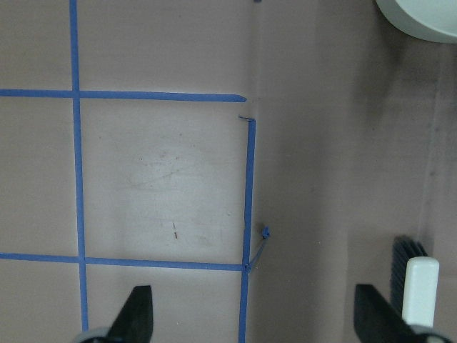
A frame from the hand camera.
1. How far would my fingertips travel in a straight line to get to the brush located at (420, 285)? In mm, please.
Measured from the fingertips, the brush located at (420, 285) is 348 mm away.
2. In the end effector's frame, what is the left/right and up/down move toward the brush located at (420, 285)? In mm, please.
The sideways and vertical offset from the gripper's axis to the brush located at (420, 285) is 223 mm right and 111 mm down.
